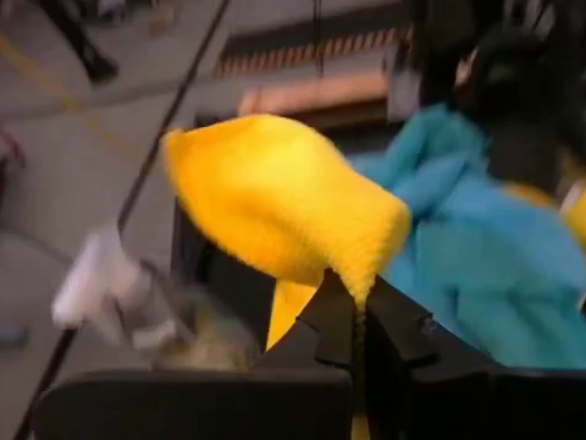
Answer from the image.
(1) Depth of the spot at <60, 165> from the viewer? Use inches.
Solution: Depth: 98.7 inches.
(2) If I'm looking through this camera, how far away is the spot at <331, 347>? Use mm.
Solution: Approximately 63 millimetres.
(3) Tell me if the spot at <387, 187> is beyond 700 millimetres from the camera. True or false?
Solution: false
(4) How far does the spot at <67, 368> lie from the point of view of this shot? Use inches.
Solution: Looks like 65.0 inches.
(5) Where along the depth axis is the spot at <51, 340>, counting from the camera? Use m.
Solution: It's 1.719 metres away.
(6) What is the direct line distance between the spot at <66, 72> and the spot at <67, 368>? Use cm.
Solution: That's roughly 265.2 centimetres.
